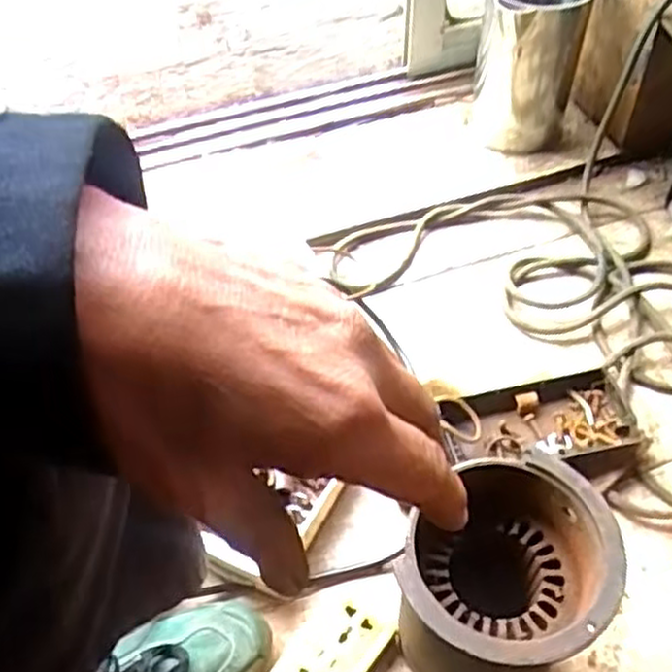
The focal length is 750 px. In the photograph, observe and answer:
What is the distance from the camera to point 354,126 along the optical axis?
3.487 ft

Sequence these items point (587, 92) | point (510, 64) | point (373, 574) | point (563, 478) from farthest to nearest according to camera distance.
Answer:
point (587, 92), point (510, 64), point (373, 574), point (563, 478)

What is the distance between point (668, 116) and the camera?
973mm

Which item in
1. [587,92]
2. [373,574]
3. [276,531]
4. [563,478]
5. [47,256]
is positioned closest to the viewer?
[47,256]

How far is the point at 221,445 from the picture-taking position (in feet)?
0.671

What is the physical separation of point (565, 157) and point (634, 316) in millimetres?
266

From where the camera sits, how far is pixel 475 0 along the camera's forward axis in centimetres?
103.7

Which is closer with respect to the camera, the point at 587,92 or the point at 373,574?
the point at 373,574

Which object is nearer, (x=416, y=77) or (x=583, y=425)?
(x=583, y=425)

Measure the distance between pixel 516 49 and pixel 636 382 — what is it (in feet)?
1.354

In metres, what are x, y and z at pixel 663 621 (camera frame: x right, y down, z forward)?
(0.283, 0.247, 0.656)

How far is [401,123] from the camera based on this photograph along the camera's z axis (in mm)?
1072

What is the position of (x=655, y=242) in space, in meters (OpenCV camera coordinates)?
(0.385, -0.113, 0.923)

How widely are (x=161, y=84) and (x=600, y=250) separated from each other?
64.9 centimetres

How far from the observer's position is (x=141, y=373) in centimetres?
19.1

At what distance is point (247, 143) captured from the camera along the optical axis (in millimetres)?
1021

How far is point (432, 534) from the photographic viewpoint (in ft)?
1.821

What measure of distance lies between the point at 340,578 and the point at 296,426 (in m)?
0.508

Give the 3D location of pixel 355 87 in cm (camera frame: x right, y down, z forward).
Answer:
(2.8, -36.1, 110.2)

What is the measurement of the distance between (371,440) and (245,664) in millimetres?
453

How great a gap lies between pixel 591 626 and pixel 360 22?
0.964 metres

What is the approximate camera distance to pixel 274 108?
1067 millimetres

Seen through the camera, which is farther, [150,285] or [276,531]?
[276,531]
